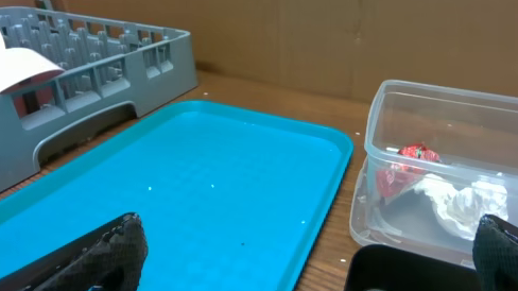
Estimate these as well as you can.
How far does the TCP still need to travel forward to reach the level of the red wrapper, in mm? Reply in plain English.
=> 177 millimetres or so.
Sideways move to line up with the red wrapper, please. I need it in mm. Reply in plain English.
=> Estimate: 79 millimetres to the right.
